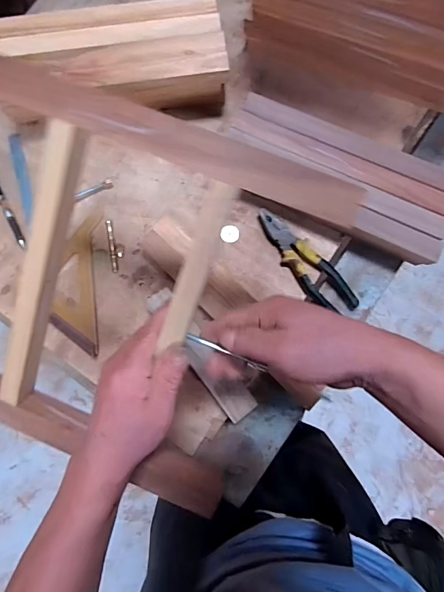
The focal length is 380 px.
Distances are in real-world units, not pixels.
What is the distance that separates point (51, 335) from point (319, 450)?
0.536 meters

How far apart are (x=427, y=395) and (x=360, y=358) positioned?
50mm

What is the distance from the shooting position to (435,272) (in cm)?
125.7

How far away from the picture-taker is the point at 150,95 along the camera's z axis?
0.500 metres

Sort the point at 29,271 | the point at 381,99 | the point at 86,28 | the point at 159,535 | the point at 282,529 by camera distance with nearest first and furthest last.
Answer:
the point at 29,271, the point at 282,529, the point at 86,28, the point at 381,99, the point at 159,535

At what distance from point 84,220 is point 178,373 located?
350 mm

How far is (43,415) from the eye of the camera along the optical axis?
0.393 metres

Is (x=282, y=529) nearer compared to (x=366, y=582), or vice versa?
(x=366, y=582)

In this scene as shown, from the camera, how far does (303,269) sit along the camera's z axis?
55.1 centimetres

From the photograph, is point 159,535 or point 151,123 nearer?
point 151,123

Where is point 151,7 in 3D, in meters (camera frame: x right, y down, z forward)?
(-0.099, -0.404, 0.488)

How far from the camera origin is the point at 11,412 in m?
0.390

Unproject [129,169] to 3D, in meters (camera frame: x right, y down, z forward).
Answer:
(-0.146, -0.201, 0.577)

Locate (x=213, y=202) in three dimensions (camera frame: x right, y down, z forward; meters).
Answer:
(-0.013, -0.145, 0.570)

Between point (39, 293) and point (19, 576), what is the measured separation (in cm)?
22.3

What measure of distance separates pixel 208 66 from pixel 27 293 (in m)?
0.381

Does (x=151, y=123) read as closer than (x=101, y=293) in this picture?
Yes

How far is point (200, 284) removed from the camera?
0.311m

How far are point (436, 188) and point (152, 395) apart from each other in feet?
1.501

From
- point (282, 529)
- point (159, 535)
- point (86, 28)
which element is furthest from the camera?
point (159, 535)

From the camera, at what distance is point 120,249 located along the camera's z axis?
56.7 centimetres

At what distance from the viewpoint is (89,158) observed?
0.566 meters

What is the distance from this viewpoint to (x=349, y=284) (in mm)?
575
